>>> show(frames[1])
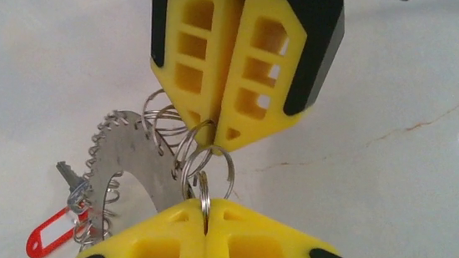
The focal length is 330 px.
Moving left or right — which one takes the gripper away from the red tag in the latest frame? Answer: right
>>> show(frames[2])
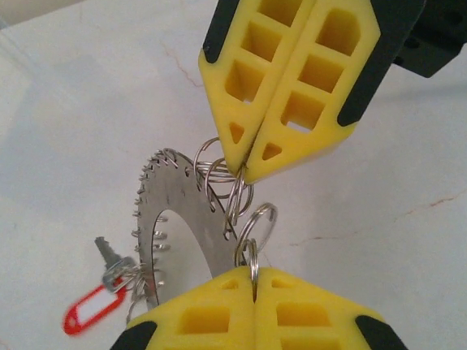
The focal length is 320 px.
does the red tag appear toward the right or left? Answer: left
